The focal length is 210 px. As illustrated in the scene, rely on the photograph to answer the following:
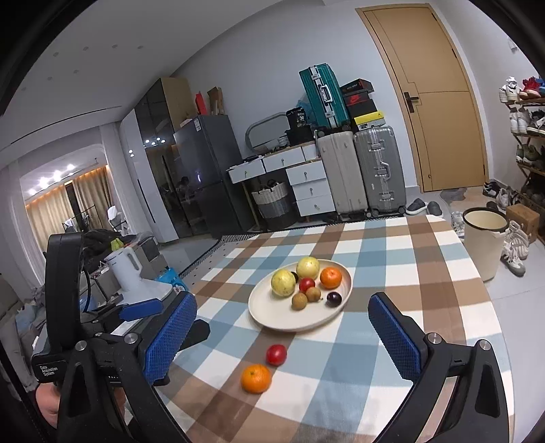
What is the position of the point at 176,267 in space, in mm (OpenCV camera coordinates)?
(-1202, 555, 2386)

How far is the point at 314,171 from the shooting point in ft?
6.187

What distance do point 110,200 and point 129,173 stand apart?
43.12 inches

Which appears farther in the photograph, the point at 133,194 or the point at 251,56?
the point at 133,194

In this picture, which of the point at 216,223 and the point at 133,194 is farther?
the point at 133,194

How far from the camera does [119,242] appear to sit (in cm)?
139.2

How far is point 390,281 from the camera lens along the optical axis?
33.2cm

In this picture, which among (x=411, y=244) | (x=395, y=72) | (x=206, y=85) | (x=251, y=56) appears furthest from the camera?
(x=206, y=85)

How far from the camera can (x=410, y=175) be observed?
6.398ft

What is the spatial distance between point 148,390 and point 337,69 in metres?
2.607

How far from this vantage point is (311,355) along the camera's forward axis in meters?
0.252

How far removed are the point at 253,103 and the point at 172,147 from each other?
4.246ft

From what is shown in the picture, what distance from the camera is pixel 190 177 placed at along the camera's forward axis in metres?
2.644

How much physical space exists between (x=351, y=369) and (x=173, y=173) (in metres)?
3.259

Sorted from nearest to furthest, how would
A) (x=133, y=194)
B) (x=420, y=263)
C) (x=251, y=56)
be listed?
(x=420, y=263)
(x=251, y=56)
(x=133, y=194)

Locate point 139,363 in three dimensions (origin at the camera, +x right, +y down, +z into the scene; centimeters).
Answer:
(-4.9, 5.0, 5.1)

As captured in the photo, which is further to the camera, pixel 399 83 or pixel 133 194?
pixel 133 194

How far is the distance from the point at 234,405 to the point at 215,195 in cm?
250.3

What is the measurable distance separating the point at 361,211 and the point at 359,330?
173.2 centimetres

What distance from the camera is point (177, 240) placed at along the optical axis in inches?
140.88

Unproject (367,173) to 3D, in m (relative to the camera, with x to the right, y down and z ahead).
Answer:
(0.812, -0.422, 1.649)

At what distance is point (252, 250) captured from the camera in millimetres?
706

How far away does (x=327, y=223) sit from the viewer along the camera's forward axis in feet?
6.642
